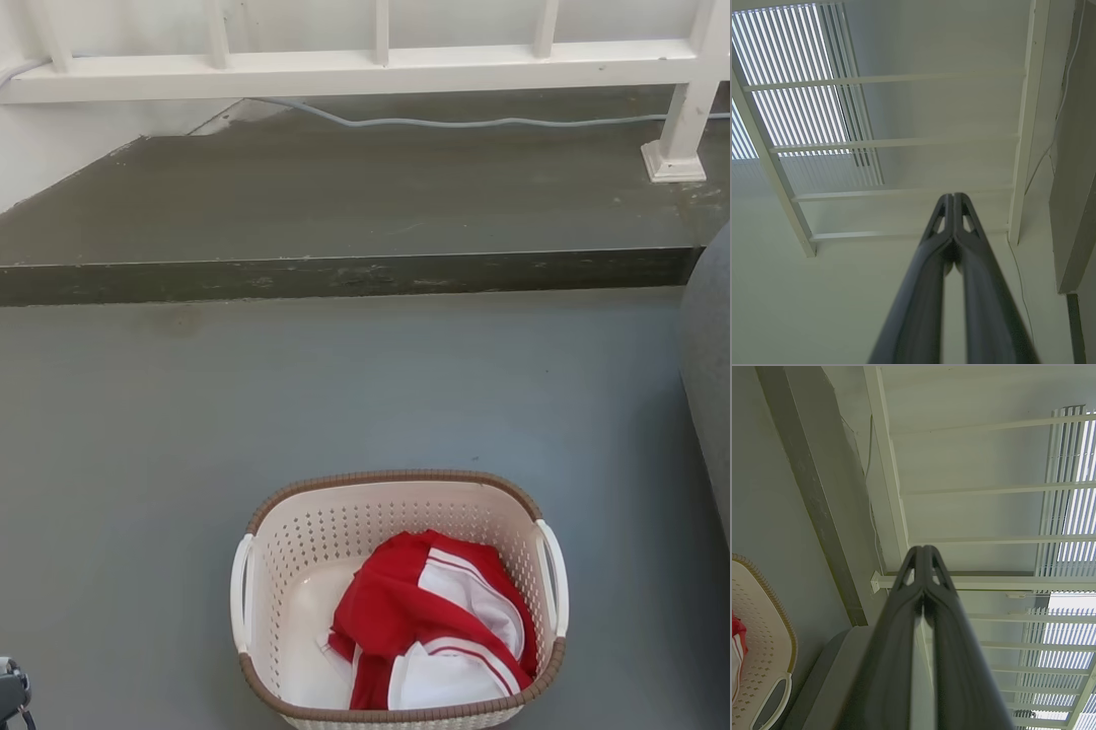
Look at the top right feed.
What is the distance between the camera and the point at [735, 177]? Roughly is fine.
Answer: 126 cm.
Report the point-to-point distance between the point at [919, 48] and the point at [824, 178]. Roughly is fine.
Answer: 62 cm.
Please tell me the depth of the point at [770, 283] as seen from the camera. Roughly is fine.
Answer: 110 cm.
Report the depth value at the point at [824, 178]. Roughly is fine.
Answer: 105 cm.
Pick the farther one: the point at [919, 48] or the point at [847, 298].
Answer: The point at [847, 298].
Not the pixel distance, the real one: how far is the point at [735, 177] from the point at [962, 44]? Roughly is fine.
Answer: 119 cm.
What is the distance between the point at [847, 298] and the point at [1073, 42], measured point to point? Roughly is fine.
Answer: 123 cm.
